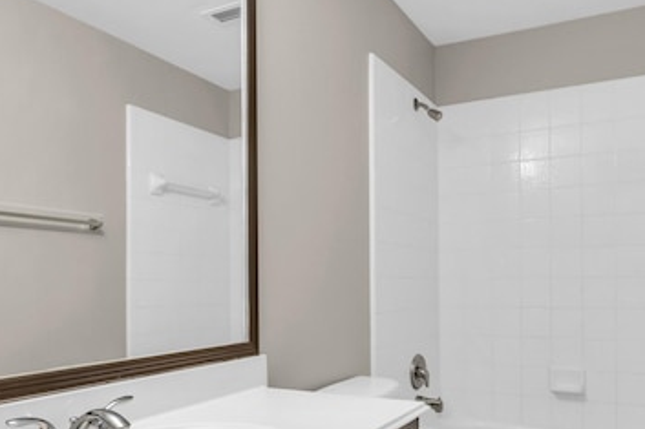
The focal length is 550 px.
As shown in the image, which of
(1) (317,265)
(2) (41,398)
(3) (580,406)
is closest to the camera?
(2) (41,398)

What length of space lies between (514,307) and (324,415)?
1747mm

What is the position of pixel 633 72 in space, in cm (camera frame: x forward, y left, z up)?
(246, -144, 66)

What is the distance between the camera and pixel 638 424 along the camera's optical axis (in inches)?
88.0

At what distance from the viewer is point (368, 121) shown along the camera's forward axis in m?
2.24

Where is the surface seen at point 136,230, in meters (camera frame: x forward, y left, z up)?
(1.28, 0.40, -0.04)

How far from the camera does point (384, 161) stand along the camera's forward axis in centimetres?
234

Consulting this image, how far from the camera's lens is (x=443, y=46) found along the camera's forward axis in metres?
2.99

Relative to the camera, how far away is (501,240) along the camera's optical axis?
106 inches

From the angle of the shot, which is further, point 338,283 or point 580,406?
point 580,406

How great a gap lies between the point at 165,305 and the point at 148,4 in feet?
2.29

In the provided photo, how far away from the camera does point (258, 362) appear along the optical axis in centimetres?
152

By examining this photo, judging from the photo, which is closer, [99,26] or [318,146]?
[99,26]

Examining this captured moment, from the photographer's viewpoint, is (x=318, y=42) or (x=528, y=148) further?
(x=528, y=148)

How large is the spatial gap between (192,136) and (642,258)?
79.4 inches

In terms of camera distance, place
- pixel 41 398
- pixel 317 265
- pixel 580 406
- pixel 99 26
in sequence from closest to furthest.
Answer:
pixel 41 398 → pixel 99 26 → pixel 317 265 → pixel 580 406

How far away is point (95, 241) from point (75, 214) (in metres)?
0.07

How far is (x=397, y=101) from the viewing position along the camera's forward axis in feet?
8.19

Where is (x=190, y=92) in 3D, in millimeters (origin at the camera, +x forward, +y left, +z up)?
(1482, 318, 297)

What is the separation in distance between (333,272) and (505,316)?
1.16 m

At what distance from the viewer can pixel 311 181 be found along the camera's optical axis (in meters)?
1.87

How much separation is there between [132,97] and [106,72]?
71mm

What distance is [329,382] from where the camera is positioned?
185 centimetres
